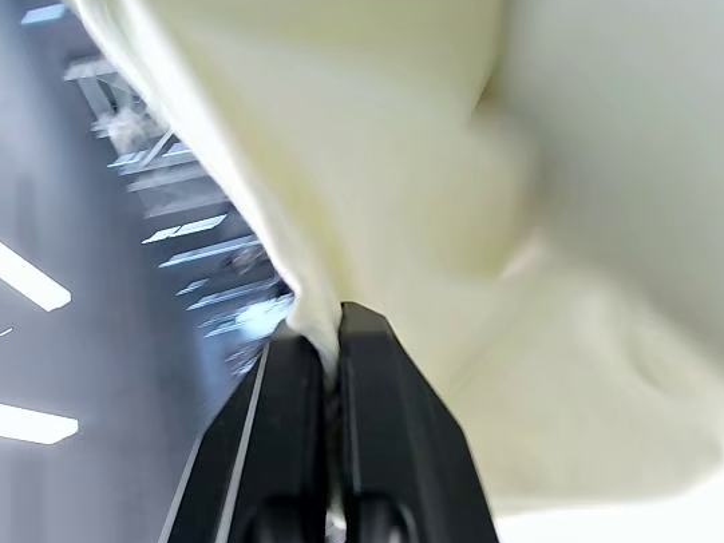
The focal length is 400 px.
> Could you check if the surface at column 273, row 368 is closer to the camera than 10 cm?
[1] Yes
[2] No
1
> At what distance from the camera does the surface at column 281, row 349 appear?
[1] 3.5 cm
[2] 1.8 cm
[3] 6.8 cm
3
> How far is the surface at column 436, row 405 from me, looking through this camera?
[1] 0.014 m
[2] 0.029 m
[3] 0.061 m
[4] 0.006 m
3
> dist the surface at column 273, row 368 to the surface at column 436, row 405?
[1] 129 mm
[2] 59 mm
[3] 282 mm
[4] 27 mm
4
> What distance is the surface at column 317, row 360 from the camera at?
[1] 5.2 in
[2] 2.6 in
2
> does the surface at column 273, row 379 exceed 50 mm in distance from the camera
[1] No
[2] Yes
2
